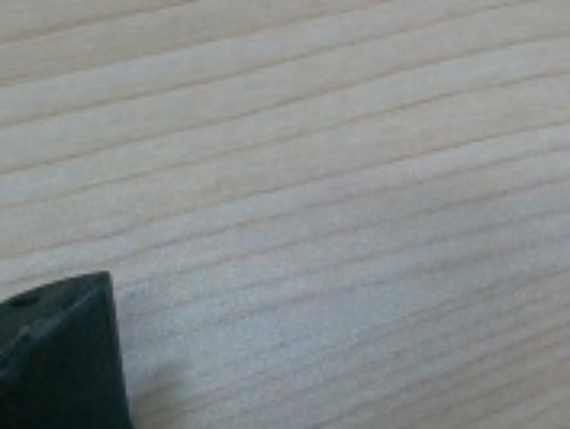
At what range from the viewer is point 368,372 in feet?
0.33

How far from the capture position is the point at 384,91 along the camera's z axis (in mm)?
125

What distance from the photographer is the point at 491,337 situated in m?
0.10

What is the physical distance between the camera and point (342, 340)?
4.07 inches

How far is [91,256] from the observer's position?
0.382 ft

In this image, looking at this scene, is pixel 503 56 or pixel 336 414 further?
pixel 503 56

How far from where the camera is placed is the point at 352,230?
0.369ft

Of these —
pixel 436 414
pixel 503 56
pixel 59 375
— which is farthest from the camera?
pixel 503 56

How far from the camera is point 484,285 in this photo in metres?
0.10

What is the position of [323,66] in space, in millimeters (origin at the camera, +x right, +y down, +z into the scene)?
(8, -26, 130)

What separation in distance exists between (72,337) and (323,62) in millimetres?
72

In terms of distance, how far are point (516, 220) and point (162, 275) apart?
5.7 centimetres

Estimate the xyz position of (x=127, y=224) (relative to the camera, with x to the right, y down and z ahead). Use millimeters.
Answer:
(-25, 2, 119)

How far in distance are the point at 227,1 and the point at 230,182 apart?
40 millimetres

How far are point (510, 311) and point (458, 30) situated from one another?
5.6 centimetres

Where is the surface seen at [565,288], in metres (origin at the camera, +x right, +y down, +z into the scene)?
(0.043, 0.011, 0.102)

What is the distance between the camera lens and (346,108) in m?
0.12

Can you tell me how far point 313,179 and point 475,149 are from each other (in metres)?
0.03

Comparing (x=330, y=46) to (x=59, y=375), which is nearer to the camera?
(x=59, y=375)

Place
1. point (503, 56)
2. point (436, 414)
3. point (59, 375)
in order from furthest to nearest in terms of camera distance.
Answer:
point (503, 56) → point (436, 414) → point (59, 375)

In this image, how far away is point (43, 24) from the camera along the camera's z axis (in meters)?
0.14

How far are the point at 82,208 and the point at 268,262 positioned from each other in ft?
0.11

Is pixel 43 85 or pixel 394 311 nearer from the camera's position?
pixel 394 311
